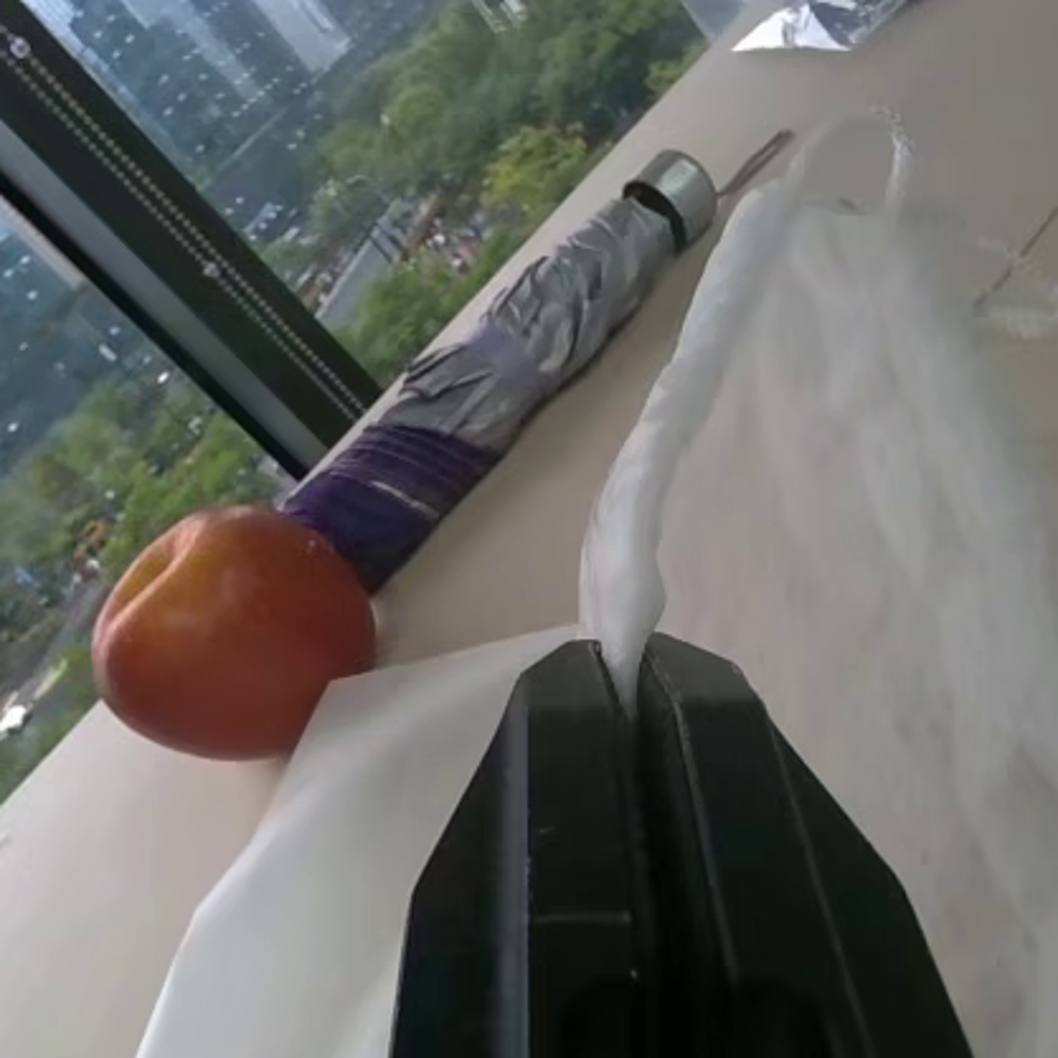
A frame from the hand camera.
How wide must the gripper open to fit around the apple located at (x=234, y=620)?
8.7 cm wide.
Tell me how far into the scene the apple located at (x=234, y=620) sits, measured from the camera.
That's 30.8 cm.
